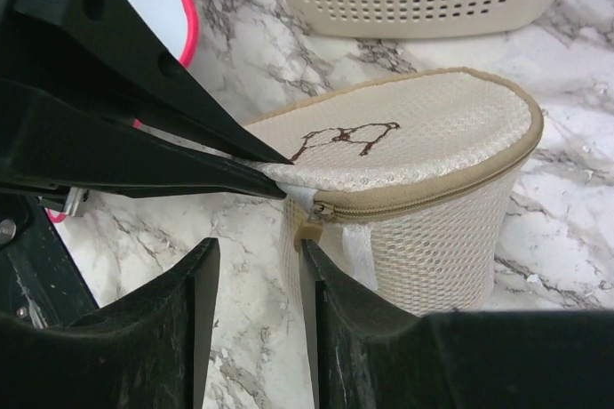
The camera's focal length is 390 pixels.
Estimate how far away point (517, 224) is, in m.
0.294
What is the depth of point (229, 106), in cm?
40.6
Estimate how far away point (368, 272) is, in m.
0.170
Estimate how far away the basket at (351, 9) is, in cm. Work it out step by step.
Actual span: about 20.8 cm
Edge pixels: (294, 10), (545, 10)
Span in the image = 545 - 294 = 251 px
Distance = focal length * actual span / span in the image = 390 * 20.8 / 251 = 32.3 cm
